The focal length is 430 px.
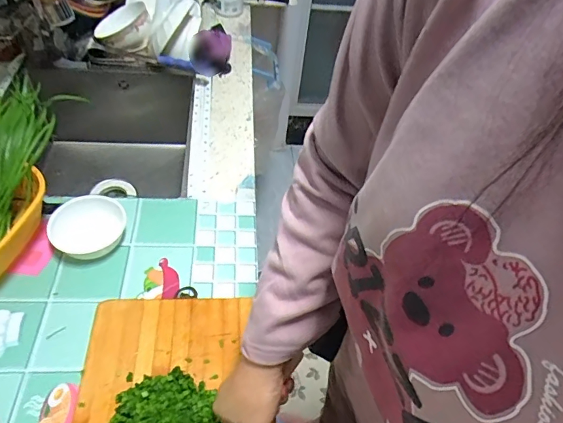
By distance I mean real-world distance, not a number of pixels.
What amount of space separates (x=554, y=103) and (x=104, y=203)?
645mm

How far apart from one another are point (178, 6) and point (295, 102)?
3.839 ft

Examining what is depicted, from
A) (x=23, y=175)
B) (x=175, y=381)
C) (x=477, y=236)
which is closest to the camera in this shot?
(x=477, y=236)

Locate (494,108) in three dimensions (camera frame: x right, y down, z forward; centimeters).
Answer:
(9.6, -4.6, 19.8)

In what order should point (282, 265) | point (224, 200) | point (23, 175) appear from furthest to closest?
1. point (224, 200)
2. point (23, 175)
3. point (282, 265)

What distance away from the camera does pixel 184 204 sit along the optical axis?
2.473 ft

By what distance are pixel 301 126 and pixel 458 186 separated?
200.2 centimetres

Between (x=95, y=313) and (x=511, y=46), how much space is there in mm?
582

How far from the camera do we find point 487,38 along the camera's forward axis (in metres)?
0.196

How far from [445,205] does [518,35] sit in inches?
3.17

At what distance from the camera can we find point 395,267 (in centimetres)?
24.8

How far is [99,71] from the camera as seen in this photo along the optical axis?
93.9cm

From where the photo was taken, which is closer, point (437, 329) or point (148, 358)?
point (437, 329)

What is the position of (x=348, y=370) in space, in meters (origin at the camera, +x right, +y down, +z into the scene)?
(0.071, 0.168, 0.464)

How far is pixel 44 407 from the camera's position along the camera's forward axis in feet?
1.725

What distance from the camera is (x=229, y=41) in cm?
102.7

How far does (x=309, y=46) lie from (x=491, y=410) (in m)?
1.900

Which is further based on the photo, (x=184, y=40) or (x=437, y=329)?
(x=184, y=40)

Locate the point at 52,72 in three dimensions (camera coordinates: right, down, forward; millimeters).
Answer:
(-472, -287, 882)

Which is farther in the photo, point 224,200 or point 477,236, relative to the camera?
point 224,200

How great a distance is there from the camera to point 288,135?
6.776 feet

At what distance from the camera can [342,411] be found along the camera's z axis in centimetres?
101.0

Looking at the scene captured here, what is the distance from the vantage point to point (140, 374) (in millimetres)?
543
